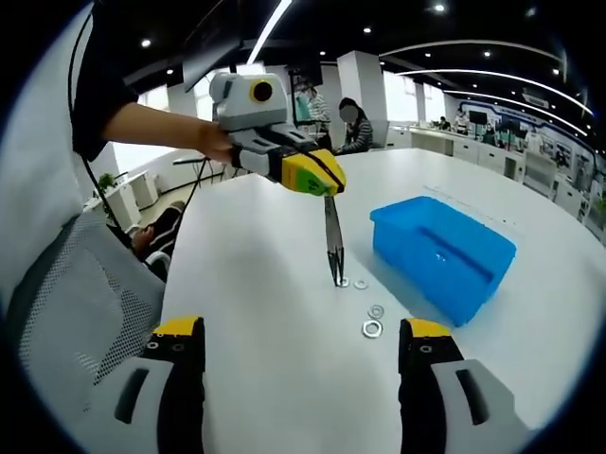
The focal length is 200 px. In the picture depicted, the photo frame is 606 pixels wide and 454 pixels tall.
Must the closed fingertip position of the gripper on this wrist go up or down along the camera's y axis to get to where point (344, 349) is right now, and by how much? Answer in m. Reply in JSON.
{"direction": "down", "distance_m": 0.037}

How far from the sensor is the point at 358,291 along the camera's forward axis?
0.197 metres

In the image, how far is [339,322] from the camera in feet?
0.552

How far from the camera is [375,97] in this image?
11.269 feet

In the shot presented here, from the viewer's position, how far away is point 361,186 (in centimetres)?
46.1

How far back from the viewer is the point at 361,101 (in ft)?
11.092

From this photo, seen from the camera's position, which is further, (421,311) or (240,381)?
(421,311)

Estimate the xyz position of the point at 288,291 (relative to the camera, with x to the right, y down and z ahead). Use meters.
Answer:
(-0.017, 0.065, 0.208)

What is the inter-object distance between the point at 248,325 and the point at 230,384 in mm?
63

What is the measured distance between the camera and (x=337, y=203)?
0.389 metres

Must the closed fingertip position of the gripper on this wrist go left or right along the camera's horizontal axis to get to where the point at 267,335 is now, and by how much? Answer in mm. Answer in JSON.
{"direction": "left", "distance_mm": 37}

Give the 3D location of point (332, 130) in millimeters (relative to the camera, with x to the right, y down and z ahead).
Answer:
(664, -2337, 4193)

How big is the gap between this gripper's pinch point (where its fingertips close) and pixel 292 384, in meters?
0.058

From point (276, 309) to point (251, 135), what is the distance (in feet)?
0.588

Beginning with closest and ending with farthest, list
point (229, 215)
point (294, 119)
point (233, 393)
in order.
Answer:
1. point (233, 393)
2. point (229, 215)
3. point (294, 119)

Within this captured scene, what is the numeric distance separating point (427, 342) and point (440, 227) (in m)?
0.231

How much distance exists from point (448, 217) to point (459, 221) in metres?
0.020

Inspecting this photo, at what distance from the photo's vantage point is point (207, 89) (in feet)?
10.154

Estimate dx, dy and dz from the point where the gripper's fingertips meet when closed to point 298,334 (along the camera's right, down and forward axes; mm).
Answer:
(-9, 30, 36)

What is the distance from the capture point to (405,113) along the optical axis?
438.6 cm

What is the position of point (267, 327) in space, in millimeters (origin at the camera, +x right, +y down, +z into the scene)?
(-34, 90, 170)

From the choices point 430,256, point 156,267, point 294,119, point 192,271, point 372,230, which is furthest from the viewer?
point 294,119

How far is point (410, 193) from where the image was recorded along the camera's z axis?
40.3 cm

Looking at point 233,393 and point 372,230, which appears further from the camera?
point 372,230

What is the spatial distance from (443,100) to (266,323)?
7.725 m

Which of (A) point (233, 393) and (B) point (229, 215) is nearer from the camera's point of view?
(A) point (233, 393)

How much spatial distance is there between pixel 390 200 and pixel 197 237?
0.384 meters
